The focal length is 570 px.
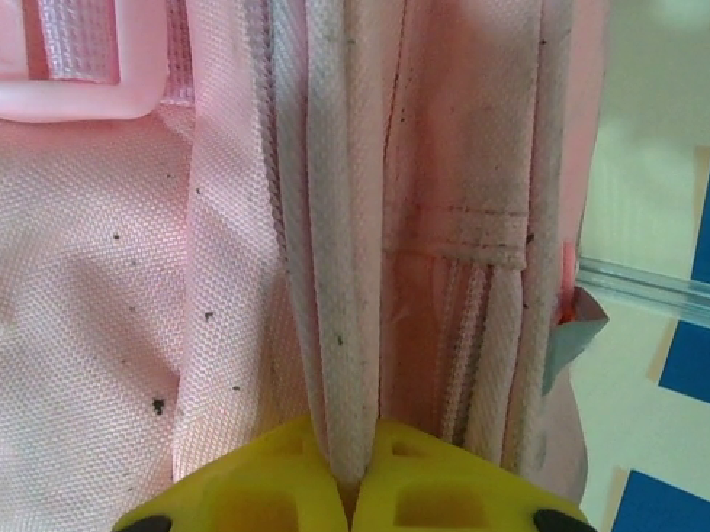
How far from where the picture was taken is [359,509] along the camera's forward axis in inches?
2.59

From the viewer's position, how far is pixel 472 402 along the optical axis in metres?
0.089

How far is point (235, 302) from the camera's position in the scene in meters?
0.092

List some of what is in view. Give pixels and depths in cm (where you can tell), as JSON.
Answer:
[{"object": "backpack", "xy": [357, 257], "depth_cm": 7.3}, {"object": "pink strap buckle", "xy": [39, 23]}]

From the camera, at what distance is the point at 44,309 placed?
0.103 meters

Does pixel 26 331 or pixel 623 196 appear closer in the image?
pixel 26 331

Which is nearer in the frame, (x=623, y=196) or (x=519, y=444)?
(x=519, y=444)

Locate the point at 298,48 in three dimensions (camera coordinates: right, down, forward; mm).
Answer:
(-7, -26, 67)

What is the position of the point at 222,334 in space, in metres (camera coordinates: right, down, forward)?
(-0.022, 0.011, 0.093)

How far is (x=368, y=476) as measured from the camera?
0.240 ft

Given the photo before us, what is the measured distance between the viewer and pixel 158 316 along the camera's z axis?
105 millimetres

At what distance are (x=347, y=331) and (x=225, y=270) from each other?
0.027 metres

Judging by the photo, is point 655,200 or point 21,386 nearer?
point 21,386

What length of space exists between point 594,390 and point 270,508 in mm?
763

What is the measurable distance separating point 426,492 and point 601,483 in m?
0.721

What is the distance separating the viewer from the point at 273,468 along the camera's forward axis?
0.248ft

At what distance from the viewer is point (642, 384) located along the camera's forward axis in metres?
0.737

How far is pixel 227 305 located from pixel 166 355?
22 mm
